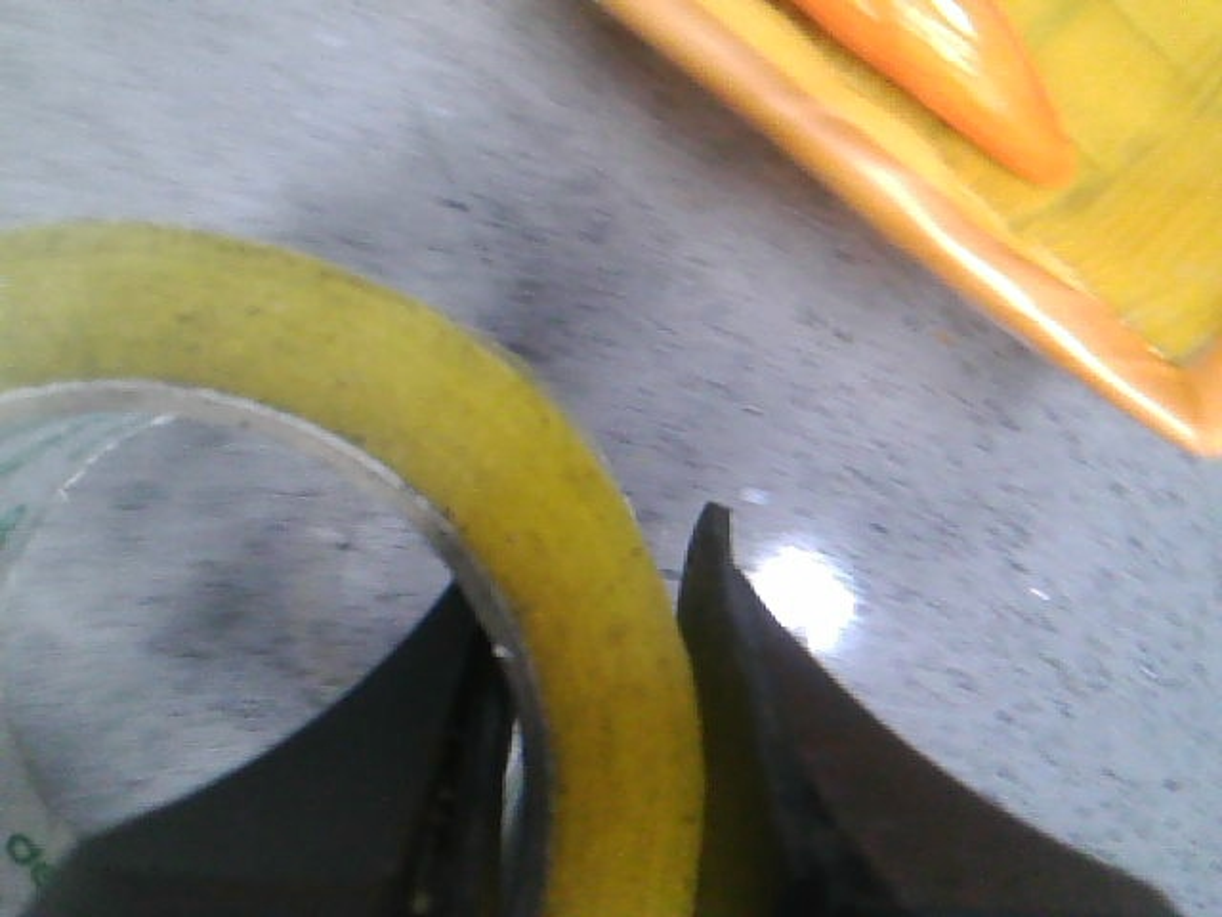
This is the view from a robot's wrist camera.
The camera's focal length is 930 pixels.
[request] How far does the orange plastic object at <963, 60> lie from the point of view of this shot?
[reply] ~7.8 inches
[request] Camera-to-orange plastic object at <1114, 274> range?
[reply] ~7.4 inches
